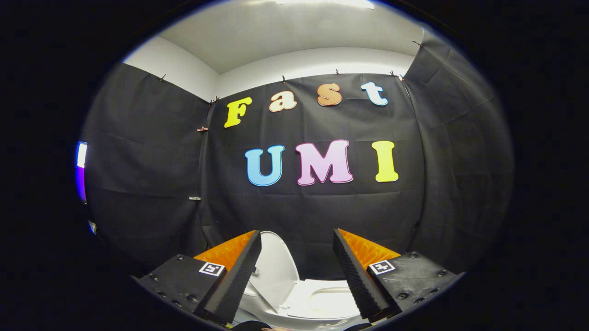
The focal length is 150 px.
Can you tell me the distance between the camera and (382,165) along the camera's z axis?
0.904 meters

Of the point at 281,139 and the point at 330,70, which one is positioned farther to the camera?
the point at 330,70

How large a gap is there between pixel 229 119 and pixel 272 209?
40.54 inches

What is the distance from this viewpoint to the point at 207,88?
4.909ft

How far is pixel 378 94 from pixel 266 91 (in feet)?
3.594

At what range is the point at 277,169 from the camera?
3.407 ft

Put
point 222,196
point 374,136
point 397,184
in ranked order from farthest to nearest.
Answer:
point 222,196
point 374,136
point 397,184

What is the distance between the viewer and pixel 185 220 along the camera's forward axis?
89.1 cm

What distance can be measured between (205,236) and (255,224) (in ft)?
1.771

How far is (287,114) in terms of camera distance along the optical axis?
1.171m

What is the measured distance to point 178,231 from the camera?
0.806 metres

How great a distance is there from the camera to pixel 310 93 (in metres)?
1.202

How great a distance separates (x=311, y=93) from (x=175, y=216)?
1.649m

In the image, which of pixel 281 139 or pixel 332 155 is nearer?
pixel 332 155

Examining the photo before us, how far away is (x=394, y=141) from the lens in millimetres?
918

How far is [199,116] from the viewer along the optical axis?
118.1 cm

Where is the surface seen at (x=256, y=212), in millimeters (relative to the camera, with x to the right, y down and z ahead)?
(-298, 337, 1013)

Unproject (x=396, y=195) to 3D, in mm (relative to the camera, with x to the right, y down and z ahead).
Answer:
(655, 181, 844)

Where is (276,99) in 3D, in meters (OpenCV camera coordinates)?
(-0.210, -0.770, 1.259)

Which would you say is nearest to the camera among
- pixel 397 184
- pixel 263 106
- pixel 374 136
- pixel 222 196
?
pixel 397 184

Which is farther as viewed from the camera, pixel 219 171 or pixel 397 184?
pixel 219 171

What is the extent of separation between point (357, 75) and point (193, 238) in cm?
231.1

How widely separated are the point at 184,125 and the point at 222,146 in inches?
17.87
